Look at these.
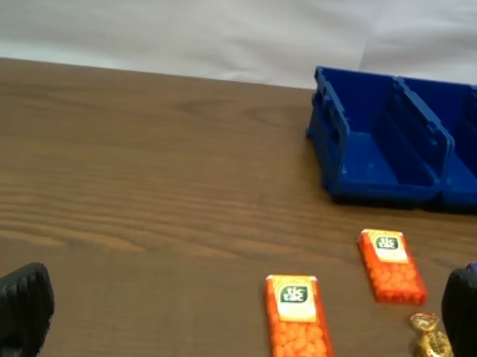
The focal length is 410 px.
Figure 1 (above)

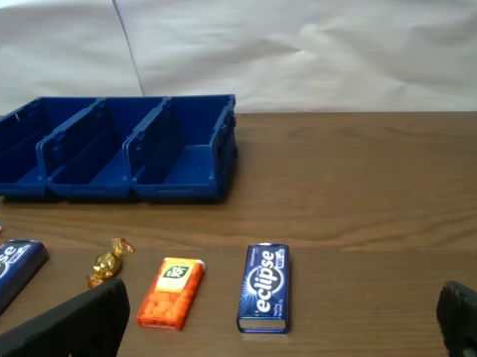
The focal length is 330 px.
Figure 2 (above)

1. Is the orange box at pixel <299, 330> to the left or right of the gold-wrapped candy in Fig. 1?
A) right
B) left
B
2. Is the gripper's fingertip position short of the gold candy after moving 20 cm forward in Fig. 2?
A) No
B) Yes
A
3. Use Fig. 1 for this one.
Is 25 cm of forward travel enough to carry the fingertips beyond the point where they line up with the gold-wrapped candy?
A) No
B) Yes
B
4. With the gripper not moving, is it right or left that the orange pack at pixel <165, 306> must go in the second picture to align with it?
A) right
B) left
A
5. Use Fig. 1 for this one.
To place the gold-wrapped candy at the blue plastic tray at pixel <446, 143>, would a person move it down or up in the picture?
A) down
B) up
B
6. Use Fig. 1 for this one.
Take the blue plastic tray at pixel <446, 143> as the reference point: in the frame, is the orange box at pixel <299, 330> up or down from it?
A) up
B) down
B
